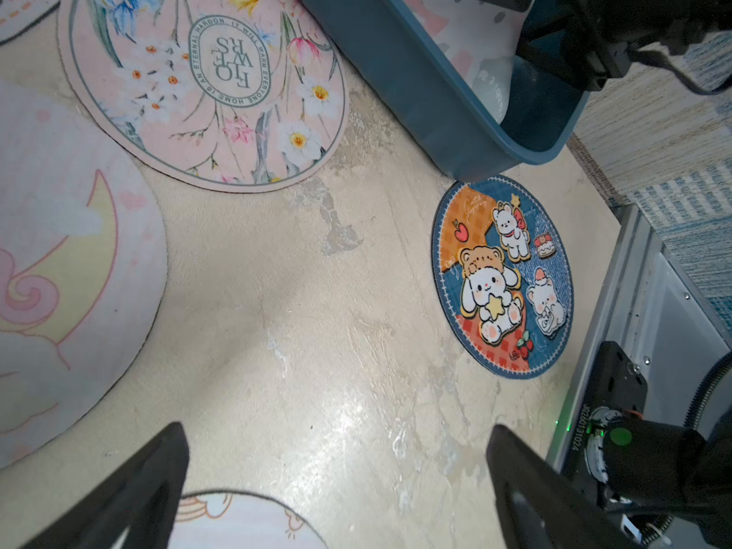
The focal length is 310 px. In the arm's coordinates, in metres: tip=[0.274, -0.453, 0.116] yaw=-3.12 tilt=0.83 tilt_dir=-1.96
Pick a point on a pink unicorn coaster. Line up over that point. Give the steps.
Pink unicorn coaster: at (44, 256)
Where the gripper would land: (280, 402)
Gap right in the picture ≈ -0.120 m
Gap up in the picture ≈ 0.068 m
Picture right, in the arm's axes = (cos(yaw), sin(yaw)) = (cos(-3.12), sin(-3.12)) = (-1.000, -0.022)
Picture up, in the arm's axes = (-sin(yaw), cos(yaw)) = (0.022, -1.000)
Move = gap right × picture right + gap up × picture up = -0.120 × (-1.000, -0.022) + 0.068 × (0.022, -1.000) = (0.121, -0.065) m
Target = tip + move = (0.274, -0.453) + (0.121, -0.065) = (0.395, -0.518) m
Length of the move = √(0.121² + (-0.065)²) = 0.137 m
Already lined up (within 0.02 m)? 0.137 ≥ 0.02, so no
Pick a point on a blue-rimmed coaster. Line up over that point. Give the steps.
Blue-rimmed coaster: at (501, 267)
Where the gripper would land: (280, 402)
Gap right in the picture ≈ 0.195 m
Gap up in the picture ≈ 0.098 m
Picture right, in the arm's axes = (cos(yaw), sin(yaw)) = (cos(-3.12), sin(-3.12)) = (-1.000, -0.022)
Picture up, in the arm's axes = (-sin(yaw), cos(yaw)) = (0.022, -1.000)
Move = gap right × picture right + gap up × picture up = 0.195 × (-1.000, -0.022) + 0.098 × (0.022, -1.000) = (-0.193, -0.102) m
Target = tip + move = (0.274, -0.453) + (-0.193, -0.102) = (0.081, -0.555) m
Length of the move = √((-0.193)² + (-0.102)²) = 0.218 m
Already lined up (within 0.02 m)? 0.218 ≥ 0.02, so no
